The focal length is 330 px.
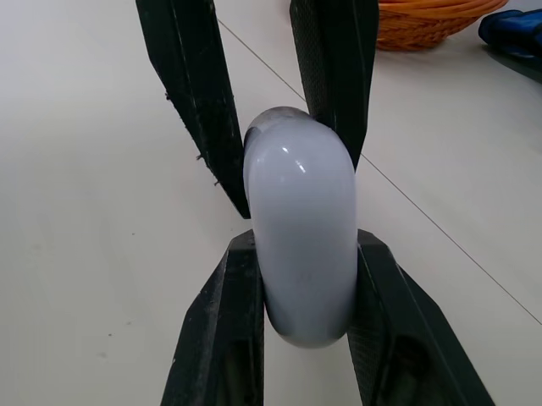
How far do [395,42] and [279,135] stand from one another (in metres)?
0.382

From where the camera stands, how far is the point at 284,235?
0.205 ft

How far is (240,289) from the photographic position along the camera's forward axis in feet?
0.212

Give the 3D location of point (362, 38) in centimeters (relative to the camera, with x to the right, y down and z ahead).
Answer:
(2.0, -3.7, 7.2)

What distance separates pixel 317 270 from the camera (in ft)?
0.208

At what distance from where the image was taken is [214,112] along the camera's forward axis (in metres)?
0.074

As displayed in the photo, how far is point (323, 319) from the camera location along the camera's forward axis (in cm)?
6.7

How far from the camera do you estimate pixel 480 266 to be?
202 mm

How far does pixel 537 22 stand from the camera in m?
0.347

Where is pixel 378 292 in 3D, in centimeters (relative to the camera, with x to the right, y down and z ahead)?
(2.0, 1.7, 6.3)

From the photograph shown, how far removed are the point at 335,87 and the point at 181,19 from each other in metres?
0.036

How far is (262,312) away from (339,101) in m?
0.050

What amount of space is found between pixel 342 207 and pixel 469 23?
39.9 centimetres

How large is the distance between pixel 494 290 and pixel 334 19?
0.631ft

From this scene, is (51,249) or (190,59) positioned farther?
(51,249)

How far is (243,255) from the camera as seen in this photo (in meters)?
0.073

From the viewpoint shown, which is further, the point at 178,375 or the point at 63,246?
the point at 63,246

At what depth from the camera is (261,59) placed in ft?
1.127

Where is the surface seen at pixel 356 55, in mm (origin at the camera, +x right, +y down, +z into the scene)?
(19, -33, 73)
